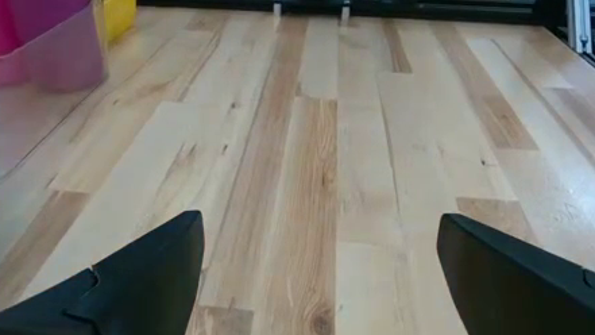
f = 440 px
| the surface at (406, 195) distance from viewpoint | 0.332 meters. |
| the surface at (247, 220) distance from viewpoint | 0.304 meters. |
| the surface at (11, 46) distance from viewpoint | 0.432 meters. |
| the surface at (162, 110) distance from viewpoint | 0.426 meters. |
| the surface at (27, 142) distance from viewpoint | 0.371 meters. |
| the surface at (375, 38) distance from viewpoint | 0.613 meters. |
